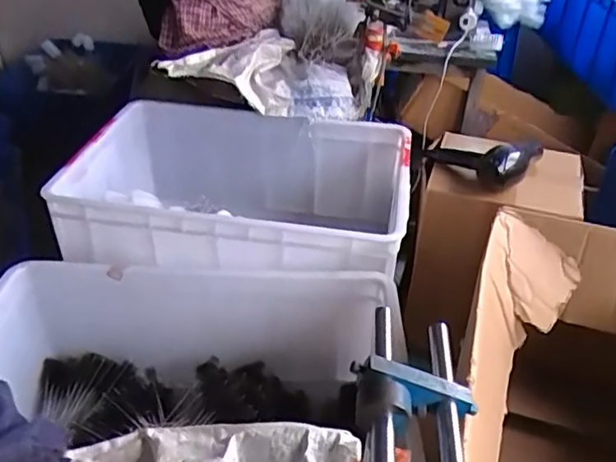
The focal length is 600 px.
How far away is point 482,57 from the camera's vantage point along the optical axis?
1477 mm

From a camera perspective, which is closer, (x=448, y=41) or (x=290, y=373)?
(x=290, y=373)

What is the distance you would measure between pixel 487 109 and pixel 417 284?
18.29 inches

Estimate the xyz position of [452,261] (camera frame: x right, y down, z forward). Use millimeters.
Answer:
(323, 69, 1349)

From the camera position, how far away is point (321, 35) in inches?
56.64

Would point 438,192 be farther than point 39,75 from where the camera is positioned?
No

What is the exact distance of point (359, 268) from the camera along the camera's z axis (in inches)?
37.76

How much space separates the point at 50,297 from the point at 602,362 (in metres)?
0.860

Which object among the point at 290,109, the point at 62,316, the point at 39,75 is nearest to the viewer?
the point at 62,316

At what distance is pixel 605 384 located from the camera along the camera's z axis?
895 mm

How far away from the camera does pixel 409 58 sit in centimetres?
140.9

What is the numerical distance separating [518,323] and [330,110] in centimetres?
64.0

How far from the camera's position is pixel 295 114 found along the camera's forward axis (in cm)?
128.9

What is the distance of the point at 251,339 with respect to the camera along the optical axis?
3.279ft

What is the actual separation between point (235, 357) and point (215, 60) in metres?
0.637

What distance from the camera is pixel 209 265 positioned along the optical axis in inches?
39.76

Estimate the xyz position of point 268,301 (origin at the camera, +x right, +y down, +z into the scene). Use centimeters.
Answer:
(-6.4, 11.4, 97.8)

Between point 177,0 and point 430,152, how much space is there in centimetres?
68.8

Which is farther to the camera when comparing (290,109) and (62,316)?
(290,109)

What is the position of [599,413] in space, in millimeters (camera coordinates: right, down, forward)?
(429, 269, 887)

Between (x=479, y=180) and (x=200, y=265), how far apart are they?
59.2 cm

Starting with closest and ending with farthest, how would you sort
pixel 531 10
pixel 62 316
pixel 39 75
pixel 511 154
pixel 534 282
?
1. pixel 534 282
2. pixel 62 316
3. pixel 511 154
4. pixel 531 10
5. pixel 39 75

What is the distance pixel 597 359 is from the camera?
903mm
